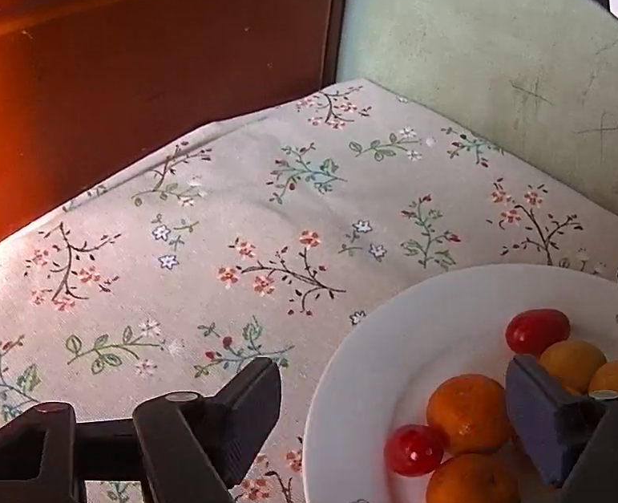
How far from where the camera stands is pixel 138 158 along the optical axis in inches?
13.64

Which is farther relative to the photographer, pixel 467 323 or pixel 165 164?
pixel 165 164

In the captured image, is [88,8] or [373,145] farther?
[373,145]

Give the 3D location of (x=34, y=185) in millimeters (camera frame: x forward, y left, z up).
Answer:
(302, 151, 34)

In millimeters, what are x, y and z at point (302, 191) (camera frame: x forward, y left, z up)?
(332, 4, 33)

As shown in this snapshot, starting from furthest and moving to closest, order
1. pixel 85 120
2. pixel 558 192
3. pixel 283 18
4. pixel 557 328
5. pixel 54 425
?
pixel 283 18 > pixel 558 192 > pixel 85 120 > pixel 557 328 > pixel 54 425

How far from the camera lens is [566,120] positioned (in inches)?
12.76

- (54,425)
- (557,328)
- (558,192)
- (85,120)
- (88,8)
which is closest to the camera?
(54,425)

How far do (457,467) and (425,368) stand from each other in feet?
0.192

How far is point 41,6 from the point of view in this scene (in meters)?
0.246

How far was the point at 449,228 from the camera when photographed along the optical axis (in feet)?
1.027

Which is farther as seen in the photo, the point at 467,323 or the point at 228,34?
the point at 228,34

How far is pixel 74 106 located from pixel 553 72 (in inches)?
10.59

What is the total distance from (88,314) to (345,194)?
0.152 metres

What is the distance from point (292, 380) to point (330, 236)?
0.283ft

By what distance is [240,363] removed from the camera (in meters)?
0.252

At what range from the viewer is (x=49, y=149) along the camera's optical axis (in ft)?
0.977

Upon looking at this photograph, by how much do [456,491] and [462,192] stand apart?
194mm

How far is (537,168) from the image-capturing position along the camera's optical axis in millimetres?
352

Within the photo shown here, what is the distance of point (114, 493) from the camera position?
0.665 feet

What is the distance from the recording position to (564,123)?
12.79 inches

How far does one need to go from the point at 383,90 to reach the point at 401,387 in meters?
0.241

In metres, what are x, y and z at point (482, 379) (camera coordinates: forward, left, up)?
(0.211, -0.063, -0.048)
